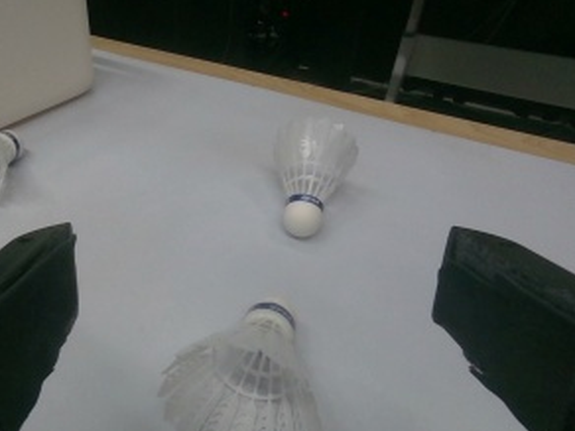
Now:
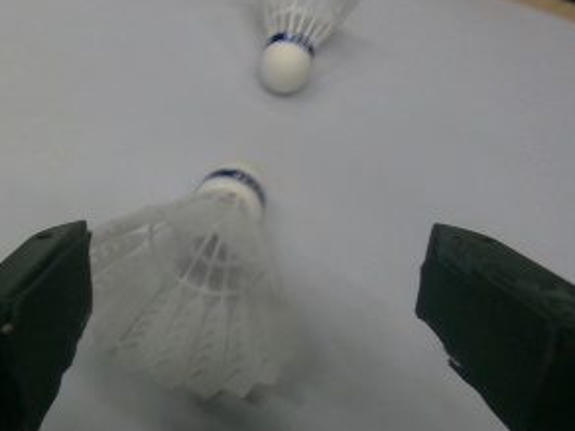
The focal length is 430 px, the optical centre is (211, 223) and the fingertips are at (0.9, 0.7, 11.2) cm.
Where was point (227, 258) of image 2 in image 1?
[270, 370]
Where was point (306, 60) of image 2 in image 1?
[318, 212]
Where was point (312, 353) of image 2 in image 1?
out of view
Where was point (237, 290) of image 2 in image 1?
[280, 394]
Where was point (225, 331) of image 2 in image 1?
[273, 426]
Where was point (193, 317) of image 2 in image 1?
[249, 416]
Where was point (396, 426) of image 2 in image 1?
out of view
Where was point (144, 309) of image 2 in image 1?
[212, 412]
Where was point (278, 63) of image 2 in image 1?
[297, 216]
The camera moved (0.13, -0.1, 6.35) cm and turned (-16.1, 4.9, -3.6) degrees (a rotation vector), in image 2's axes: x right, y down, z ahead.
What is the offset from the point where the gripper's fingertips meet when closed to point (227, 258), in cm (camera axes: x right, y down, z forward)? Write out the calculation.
Match in image 1: (270, 370)
Lens distortion: small, but the point shifts too little to triangulate reliably
Depth by eye ~ 15.6 cm
Right of the camera = (x - centre x) * depth / focal length = (227 - 211) * 15.6 / 430 = 0.6 cm
Down from the camera = (y - centre y) * depth / focal length = (258 - 223) * 15.6 / 430 = 1.3 cm
Offset = (right, down, depth) - fingertips = (0.6, 1.3, 15.6) - (0.9, 0.7, 11.2) = (-0.3, 0.6, 4.4) cm
If I closed now, would that point be between the fingertips? no
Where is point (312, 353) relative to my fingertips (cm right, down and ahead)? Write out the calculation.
Match in image 1: out of view, so can't triangulate
Depth by eye ~ 15.6 cm
Right of the camera = (x - centre x) * depth / focal length = (312 - 211) * 15.6 / 430 = 3.7 cm
Down from the camera = (y - centre y) * depth / focal length = (353 - 223) * 15.6 / 430 = 4.7 cm
Offset = (right, down, depth) - fingertips = (3.7, 4.7, 15.6) - (0.9, 0.7, 11.2) = (2.8, 4.0, 4.4) cm
If I closed now, would that point be between the fingertips? no
